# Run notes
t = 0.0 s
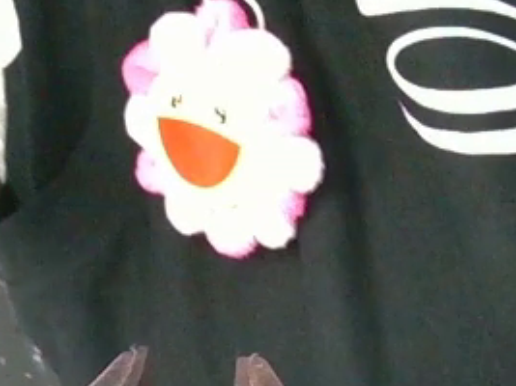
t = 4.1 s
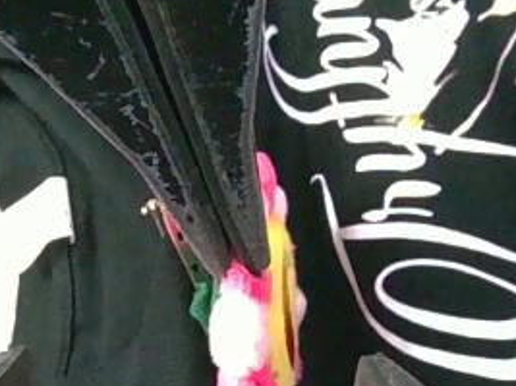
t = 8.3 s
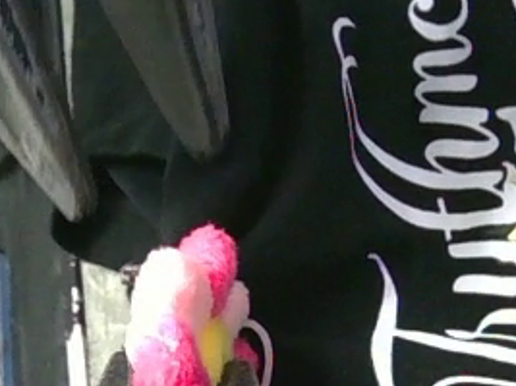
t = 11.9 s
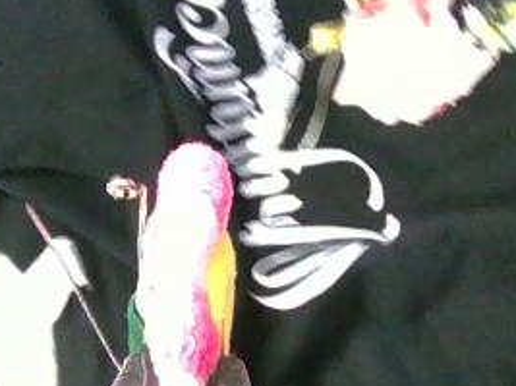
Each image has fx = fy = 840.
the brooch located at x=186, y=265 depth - 5 in
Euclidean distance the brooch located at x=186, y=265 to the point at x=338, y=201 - 6 in
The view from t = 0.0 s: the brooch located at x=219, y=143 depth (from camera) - 9 in
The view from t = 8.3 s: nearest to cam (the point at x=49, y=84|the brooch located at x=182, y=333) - The brooch located at x=182, y=333
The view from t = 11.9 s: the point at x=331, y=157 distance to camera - 11 in
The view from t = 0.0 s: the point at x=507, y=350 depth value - 8 in
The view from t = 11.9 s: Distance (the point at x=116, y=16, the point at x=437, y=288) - 7 in
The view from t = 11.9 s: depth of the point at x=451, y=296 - 10 in
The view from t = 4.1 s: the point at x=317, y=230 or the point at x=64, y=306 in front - The point at x=317, y=230
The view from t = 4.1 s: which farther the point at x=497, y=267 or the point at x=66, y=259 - The point at x=66, y=259
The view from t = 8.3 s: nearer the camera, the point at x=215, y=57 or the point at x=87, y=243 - The point at x=215, y=57
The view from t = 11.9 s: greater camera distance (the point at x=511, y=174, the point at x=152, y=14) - The point at x=152, y=14
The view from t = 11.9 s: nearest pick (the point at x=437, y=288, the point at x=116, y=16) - The point at x=437, y=288
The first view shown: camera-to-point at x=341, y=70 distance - 9 in
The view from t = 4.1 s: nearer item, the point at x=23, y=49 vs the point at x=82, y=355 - The point at x=23, y=49
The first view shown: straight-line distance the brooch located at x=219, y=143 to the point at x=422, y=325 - 3 in
